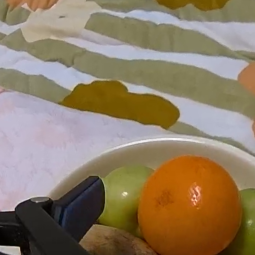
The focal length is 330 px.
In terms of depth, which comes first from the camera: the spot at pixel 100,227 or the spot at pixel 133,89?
the spot at pixel 100,227
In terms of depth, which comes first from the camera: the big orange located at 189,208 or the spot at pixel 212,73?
the big orange located at 189,208
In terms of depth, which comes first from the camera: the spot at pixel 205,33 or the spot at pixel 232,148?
the spot at pixel 232,148
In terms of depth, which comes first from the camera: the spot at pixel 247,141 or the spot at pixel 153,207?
the spot at pixel 153,207
